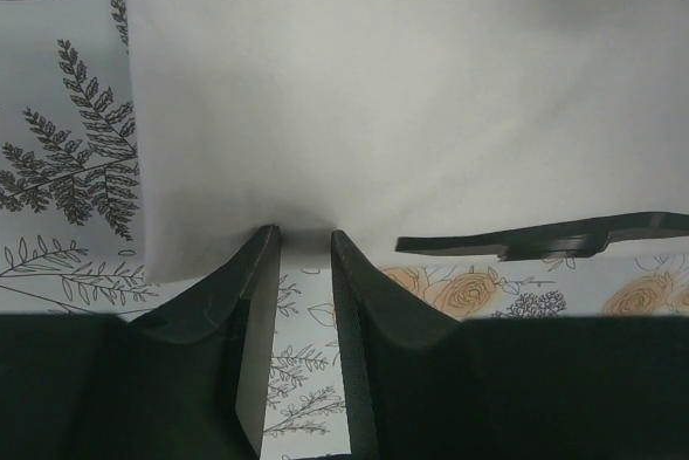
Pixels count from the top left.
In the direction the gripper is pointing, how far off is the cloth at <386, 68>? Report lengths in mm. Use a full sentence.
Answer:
The along-axis distance from the fingertips to the cloth at <386, 68> works out to 22 millimeters.
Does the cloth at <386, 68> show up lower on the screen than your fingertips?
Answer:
No.
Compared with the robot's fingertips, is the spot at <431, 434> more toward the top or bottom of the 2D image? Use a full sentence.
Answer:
The spot at <431, 434> is nearer the bottom of the 2D image than the robot's fingertips.
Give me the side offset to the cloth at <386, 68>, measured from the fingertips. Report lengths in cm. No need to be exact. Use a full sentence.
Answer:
With respect to the gripper tips, the lateral displacement of the cloth at <386, 68> is 2 centimeters to the right.
